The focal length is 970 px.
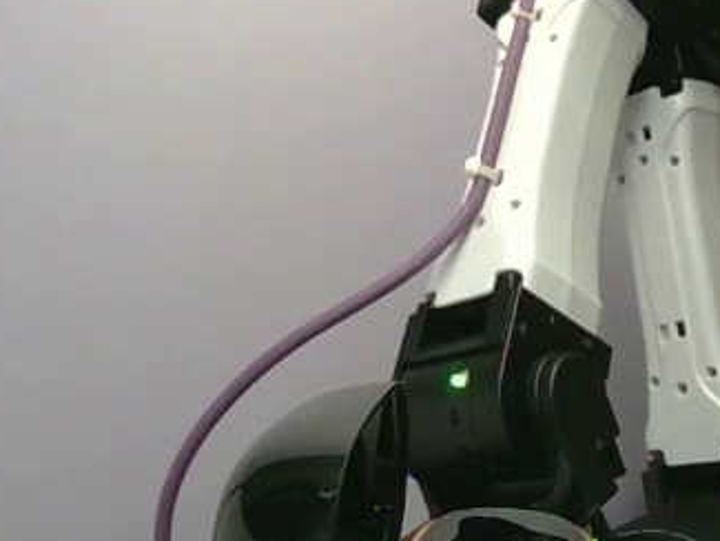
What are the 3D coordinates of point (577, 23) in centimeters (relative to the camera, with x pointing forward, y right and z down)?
(42.4, 9.9, -11.2)

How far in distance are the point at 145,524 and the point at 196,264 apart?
0.240 m

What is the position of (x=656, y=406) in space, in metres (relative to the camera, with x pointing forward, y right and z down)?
(0.472, 0.149, 0.068)

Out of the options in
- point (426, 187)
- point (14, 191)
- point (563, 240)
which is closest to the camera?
point (563, 240)

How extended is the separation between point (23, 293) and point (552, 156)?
59.8cm

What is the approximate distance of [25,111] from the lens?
83.0 centimetres

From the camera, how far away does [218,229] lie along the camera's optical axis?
0.823 metres

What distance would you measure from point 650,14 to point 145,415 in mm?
587

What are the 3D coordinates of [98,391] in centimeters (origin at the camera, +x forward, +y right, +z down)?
(87.4, -22.0, 10.2)

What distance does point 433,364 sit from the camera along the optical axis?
1.221ft

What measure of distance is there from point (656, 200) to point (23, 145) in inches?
22.22

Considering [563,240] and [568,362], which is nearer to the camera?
[568,362]

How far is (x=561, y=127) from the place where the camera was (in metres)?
0.404

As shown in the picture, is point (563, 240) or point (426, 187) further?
point (426, 187)

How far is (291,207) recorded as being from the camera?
808 mm

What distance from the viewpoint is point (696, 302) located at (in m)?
0.458

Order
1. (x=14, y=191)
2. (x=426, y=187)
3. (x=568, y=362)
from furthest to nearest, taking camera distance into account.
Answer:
(x=14, y=191), (x=426, y=187), (x=568, y=362)

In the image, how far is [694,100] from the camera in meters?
0.465

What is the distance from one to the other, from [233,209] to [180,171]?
0.175 feet

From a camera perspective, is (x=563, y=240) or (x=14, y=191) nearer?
(x=563, y=240)

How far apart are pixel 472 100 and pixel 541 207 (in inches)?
15.39

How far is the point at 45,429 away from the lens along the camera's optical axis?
89.1cm

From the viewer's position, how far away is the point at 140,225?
0.834 metres
